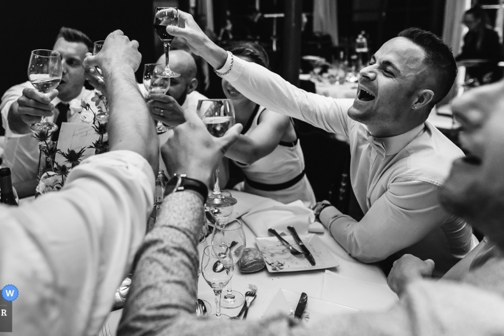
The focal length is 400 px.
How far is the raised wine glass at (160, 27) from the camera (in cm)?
156.4
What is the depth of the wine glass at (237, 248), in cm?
124.8
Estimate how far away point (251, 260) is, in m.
1.41
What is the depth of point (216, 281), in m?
1.14
